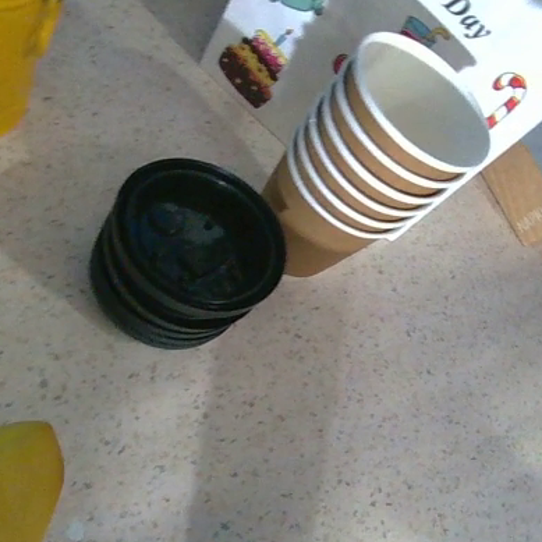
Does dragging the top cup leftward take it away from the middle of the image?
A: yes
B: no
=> B
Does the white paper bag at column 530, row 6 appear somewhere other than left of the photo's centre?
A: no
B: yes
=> B
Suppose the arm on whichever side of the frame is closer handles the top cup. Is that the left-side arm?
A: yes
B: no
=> B
